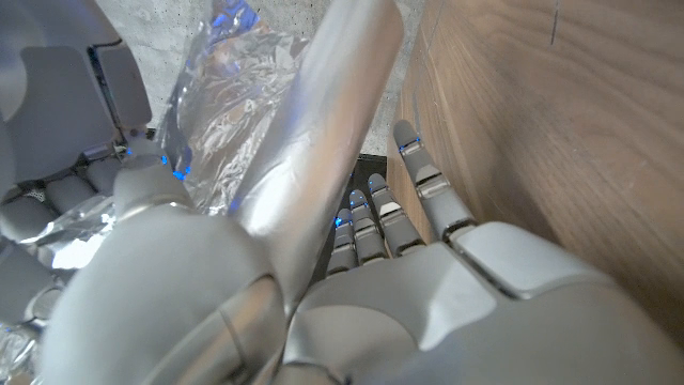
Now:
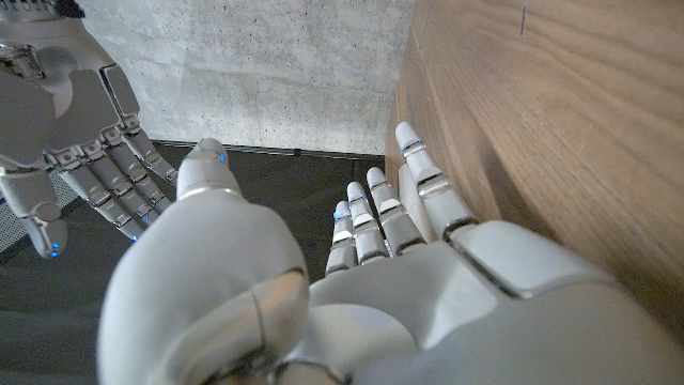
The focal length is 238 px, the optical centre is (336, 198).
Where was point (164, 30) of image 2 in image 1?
[163, 15]
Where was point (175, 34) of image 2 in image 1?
[175, 20]
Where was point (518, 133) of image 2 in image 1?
[544, 156]
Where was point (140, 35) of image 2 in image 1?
[137, 19]
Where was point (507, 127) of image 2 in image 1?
[529, 148]
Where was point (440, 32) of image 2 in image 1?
[453, 33]
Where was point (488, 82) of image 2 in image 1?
[508, 94]
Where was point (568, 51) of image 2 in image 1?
[614, 69]
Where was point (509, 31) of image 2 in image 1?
[536, 39]
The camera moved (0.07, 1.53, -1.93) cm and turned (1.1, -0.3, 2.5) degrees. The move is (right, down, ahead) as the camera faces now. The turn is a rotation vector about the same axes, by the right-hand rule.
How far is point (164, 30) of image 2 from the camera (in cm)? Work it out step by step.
In image 1: (163, 15)
Lens distortion: small, but non-square pixels can throw off triangulation
Depth ≈ 75.5 cm
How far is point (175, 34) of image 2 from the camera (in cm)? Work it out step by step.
In image 1: (175, 20)
Lens distortion: small, but non-square pixels can throw off triangulation
Depth ≈ 75.9 cm
